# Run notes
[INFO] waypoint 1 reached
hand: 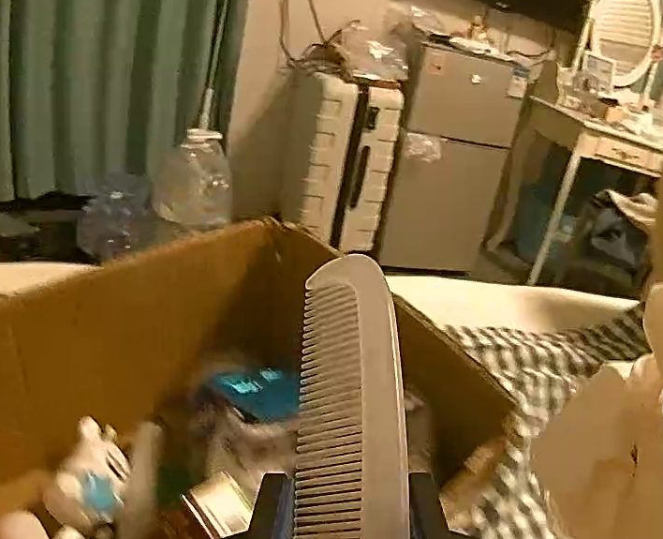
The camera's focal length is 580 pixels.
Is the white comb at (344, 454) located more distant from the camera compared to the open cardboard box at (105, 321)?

No.

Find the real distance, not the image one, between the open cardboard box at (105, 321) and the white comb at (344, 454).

~0.26 m.

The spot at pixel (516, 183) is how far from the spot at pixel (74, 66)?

~1.74 m.

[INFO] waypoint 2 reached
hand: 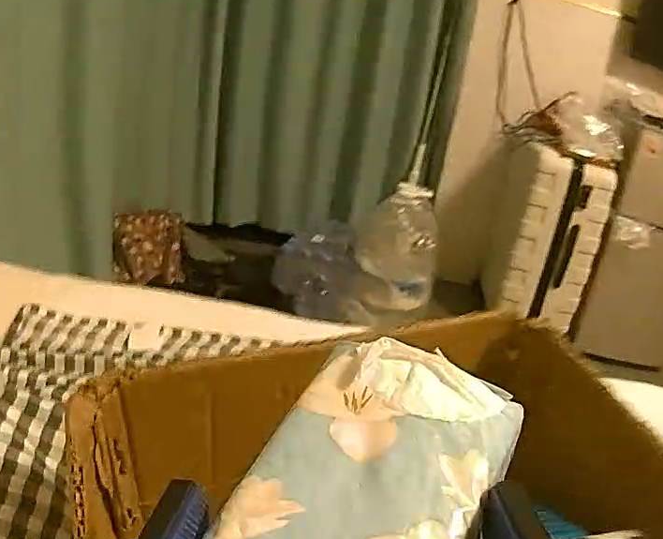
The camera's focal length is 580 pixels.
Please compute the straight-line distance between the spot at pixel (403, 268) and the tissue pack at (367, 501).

~1.53 m.

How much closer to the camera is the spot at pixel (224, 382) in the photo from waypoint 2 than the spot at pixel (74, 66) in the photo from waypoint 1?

1.59 m.

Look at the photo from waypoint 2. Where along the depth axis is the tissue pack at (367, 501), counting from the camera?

~0.09 m.

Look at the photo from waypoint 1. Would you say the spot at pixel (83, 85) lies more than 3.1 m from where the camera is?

No.

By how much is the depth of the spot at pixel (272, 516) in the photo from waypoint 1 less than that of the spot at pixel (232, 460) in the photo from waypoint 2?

0.19 m.

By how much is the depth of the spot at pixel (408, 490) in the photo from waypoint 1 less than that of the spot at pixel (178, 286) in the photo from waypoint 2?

1.59 m.

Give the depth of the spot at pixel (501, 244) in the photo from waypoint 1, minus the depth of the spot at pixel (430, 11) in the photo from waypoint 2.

0.50 m.

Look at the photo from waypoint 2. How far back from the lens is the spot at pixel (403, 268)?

~1.61 m.

